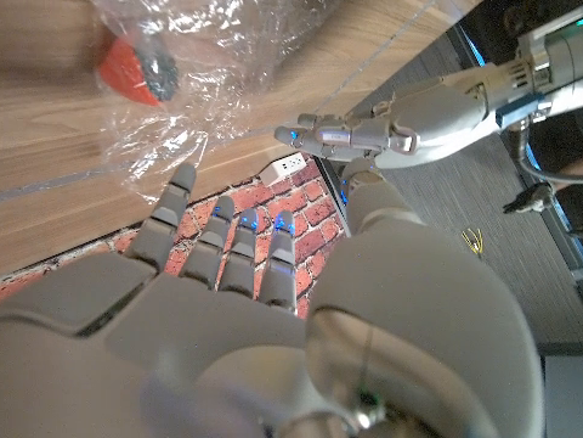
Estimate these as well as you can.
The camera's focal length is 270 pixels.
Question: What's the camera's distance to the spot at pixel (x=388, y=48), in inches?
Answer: 18.7

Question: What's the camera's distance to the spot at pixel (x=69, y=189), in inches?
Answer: 10.9

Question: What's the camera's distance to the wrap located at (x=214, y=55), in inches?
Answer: 9.0

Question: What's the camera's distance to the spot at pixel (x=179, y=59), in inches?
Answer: 8.1

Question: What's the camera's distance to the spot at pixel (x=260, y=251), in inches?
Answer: 29.1

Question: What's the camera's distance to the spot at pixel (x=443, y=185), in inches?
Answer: 67.4

